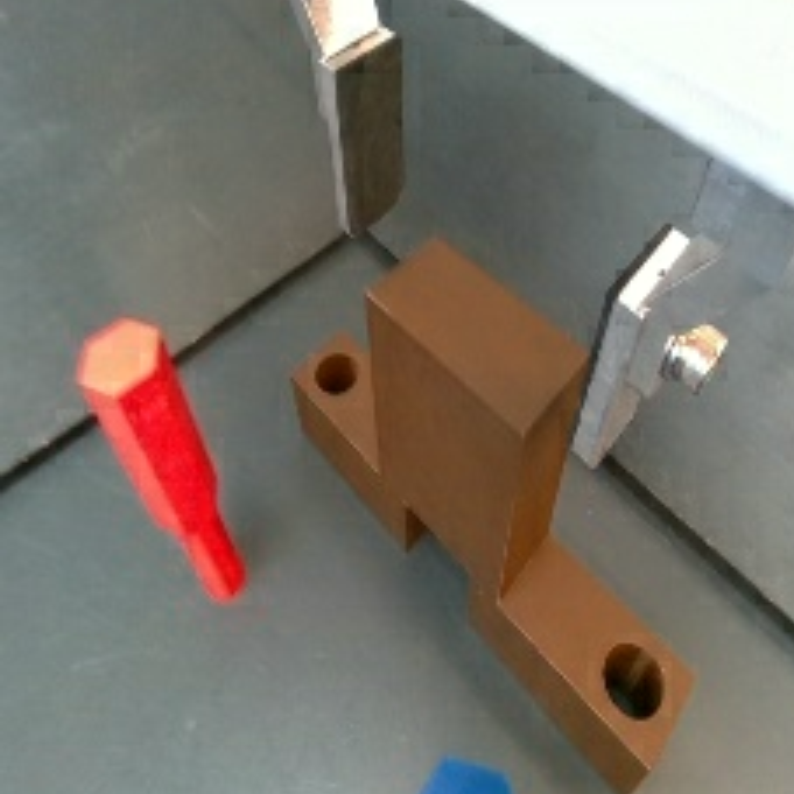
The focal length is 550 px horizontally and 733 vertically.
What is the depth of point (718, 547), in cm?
22.4
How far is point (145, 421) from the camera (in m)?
0.154
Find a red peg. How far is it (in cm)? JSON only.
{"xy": [127, 372], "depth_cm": 14.8}
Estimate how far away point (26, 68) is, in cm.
24.6
